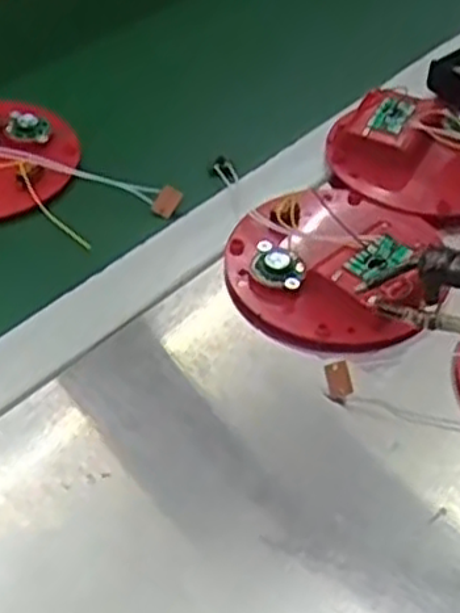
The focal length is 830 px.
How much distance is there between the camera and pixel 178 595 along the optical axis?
0.329 meters

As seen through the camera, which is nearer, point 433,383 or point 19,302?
point 433,383

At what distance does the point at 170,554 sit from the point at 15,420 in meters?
0.103

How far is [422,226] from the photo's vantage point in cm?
48.8

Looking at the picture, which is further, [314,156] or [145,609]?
[314,156]

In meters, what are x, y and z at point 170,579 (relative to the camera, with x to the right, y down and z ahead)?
(-0.025, 0.113, 0.335)

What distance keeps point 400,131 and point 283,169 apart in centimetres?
8.1

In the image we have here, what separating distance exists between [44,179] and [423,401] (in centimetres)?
26.6

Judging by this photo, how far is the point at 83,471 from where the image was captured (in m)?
0.370

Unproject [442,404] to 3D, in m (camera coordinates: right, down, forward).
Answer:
(0.110, 0.051, 0.425)

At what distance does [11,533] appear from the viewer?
34.8 cm

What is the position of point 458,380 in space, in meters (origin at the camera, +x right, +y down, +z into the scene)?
(0.113, 0.037, 0.410)

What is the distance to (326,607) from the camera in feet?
1.059

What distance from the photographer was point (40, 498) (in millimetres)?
360

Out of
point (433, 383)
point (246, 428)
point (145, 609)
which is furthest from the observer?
point (246, 428)

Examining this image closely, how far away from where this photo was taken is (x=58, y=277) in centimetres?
56.1

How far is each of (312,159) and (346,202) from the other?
0.062 metres

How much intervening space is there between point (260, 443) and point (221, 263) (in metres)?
0.104

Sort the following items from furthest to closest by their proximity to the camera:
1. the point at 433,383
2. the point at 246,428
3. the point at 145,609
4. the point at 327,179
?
1. the point at 327,179
2. the point at 246,428
3. the point at 433,383
4. the point at 145,609

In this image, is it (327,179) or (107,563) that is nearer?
(107,563)

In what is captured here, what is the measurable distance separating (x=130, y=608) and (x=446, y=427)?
7.70 inches

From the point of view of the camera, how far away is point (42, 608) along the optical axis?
325 mm

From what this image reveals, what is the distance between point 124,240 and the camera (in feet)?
1.756
